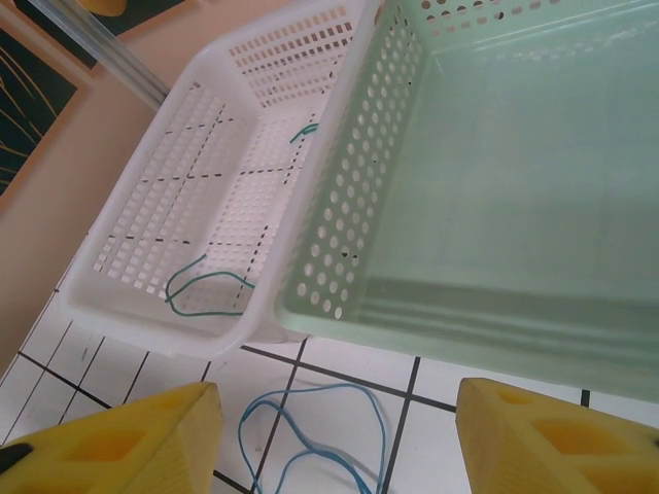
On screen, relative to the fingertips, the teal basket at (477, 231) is higher.
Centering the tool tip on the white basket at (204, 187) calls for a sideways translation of 0.155 meters to the left.
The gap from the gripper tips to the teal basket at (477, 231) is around 0.240 meters.
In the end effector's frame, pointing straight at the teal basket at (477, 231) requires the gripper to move down.
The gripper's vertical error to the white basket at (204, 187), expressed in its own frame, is 0.078 meters down.
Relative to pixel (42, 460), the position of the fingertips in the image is higher.
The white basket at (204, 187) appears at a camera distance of 0.492 meters.
